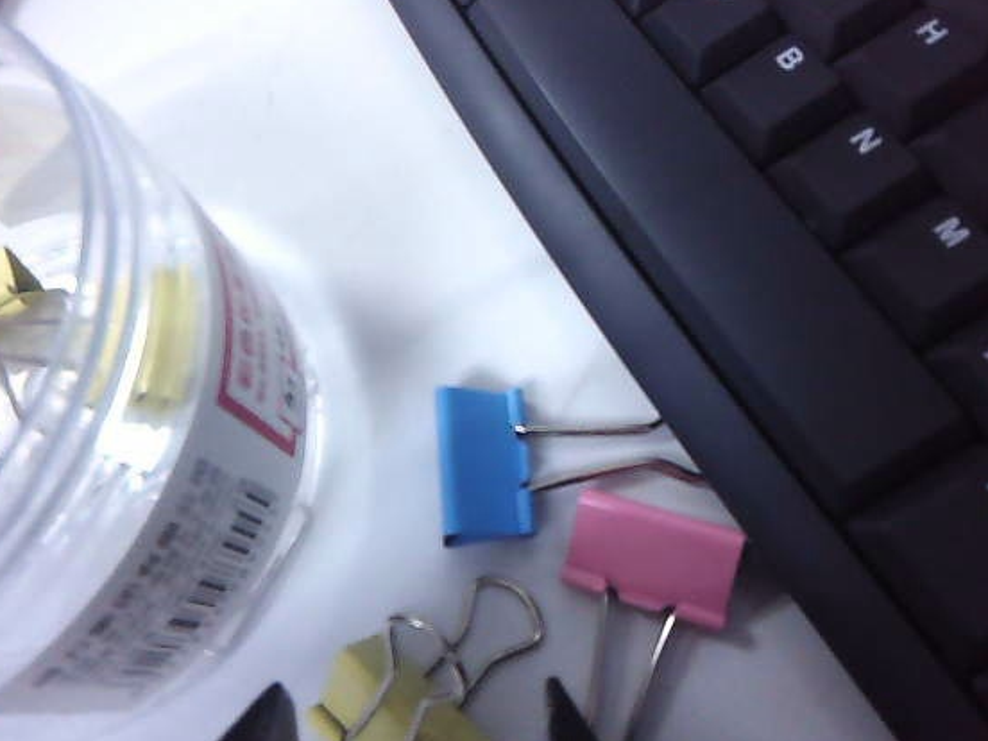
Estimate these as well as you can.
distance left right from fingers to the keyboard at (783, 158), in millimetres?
right 53mm
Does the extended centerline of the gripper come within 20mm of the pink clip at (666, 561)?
no
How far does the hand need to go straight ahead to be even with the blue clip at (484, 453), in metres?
0.046m
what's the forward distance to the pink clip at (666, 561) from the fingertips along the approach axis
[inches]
1.2in
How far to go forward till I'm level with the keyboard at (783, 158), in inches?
2.7in
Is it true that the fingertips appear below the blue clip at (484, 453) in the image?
yes
